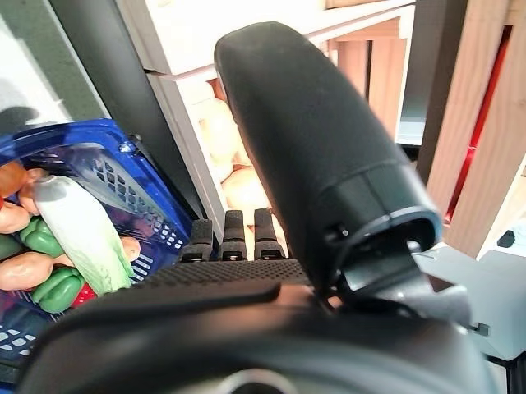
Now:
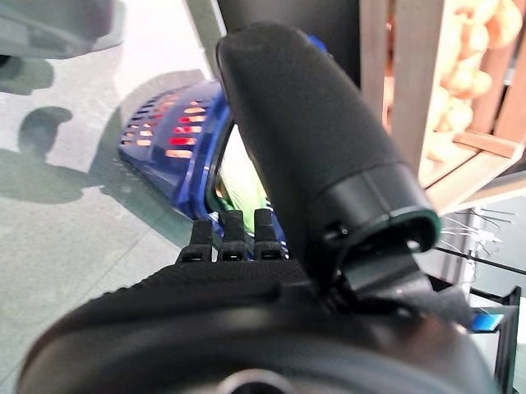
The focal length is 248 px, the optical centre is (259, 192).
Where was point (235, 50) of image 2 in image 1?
on the gripper
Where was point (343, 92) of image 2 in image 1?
on the gripper
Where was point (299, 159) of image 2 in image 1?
on the gripper
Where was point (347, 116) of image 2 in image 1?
on the gripper
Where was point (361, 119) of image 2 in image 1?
on the gripper
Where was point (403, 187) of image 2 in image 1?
on the gripper
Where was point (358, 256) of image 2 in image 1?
on the gripper
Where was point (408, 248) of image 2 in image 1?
on the gripper
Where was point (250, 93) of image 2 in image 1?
on the gripper
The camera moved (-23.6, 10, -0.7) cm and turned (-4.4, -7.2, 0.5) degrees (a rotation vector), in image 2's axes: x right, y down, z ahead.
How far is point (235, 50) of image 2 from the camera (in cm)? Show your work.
Same point in image 1: it moves with the camera, so can't triangulate
Depth by eye ~ 7.6 cm
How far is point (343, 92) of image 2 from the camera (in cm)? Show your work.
Same point in image 1: it moves with the camera, so can't triangulate
Depth by eye ~ 6.3 cm
